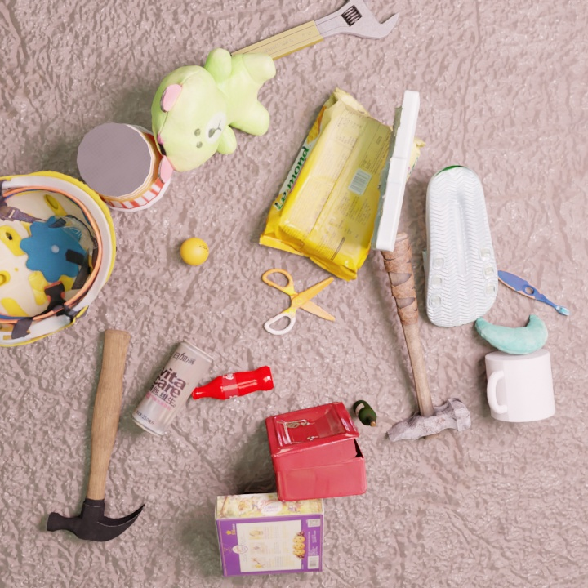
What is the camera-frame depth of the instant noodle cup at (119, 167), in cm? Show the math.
Edge pixels: (77, 168), (173, 168)
Real size across the line of sight ≈ 12.9 cm
Size in pixels = 173 - 77 = 96 px
Focal length ≈ 750 px
Distance from the camera = focal length * real size / size in pixels = 750 * 12.9 / 96 = 100.8 cm
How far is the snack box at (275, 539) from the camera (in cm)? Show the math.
Edge pixels: (216, 531), (323, 531)
Real size across the line of sight ≈ 15.0 cm
Size in pixels = 323 - 216 = 107 px
Distance from the camera = focal length * real size / size in pixels = 750 * 15.0 / 107 = 105.1 cm
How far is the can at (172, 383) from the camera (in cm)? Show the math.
Edge pixels: (199, 348), (144, 429)
Real size across the line of sight ≈ 13.9 cm
Size in pixels = sqrt((199 - 144)^2 + (429 - 348)^2) = 98 px
Distance from the camera = focal length * real size / size in pixels = 750 * 13.9 / 98 = 106.4 cm
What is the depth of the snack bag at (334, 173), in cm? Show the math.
Edge pixels: (347, 92), (279, 250)
Real size across the line of sight ≈ 24.5 cm
Size in pixels = sqrt((347 - 279)^2 + (250 - 92)^2) = 172 px
Distance from the camera = focal length * real size / size in pixels = 750 * 24.5 / 172 = 106.8 cm
